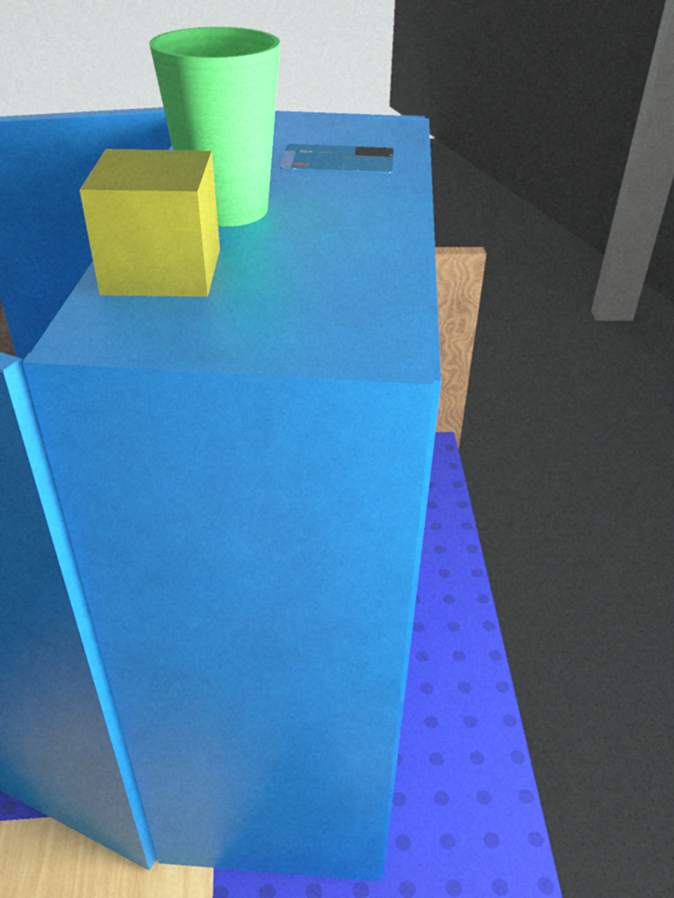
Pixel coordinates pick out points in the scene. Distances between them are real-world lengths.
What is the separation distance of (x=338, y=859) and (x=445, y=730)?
0.20m

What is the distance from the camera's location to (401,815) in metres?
0.80

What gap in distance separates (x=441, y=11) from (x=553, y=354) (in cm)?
234.3

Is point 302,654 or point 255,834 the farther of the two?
point 255,834

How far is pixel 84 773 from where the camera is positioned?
26.55 inches

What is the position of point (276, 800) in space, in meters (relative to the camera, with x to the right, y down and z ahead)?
(-0.050, 0.288, 0.664)

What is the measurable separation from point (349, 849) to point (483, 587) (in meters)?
0.40

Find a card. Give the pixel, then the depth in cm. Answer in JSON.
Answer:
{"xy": [338, 158], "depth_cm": 63.5}

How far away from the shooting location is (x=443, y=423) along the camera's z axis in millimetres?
1260

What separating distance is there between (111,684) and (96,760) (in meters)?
0.11

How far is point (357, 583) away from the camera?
1.611 feet

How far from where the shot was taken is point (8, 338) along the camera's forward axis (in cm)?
114.1

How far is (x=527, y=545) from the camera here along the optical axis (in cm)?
207.3

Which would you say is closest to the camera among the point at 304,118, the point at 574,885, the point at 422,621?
the point at 304,118

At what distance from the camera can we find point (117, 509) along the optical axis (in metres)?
0.47

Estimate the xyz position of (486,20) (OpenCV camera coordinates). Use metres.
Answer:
(0.698, -1.999, 3.787)

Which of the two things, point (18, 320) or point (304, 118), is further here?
point (18, 320)

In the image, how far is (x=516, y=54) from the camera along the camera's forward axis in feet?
11.92
